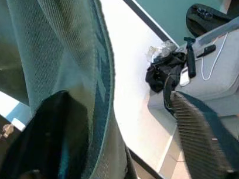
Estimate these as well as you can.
What is the depth value of the spot at (199, 138)?
8.9 cm

What is the depth value of the spot at (40, 90)?
12.4 cm

What is the depth value of the spot at (238, 144)?
8.7 cm

What is the depth value of the spot at (208, 77)?
104.8 cm

What is the depth value of the spot at (215, 178)?
8.1 cm

What is the depth value of the spot at (231, 63)?
102.8 cm

From the camera, how far is the spot at (194, 86)?
107.4 cm

Estimate the true distance between the spot at (194, 86) and the spot at (231, 63).
17.5 cm

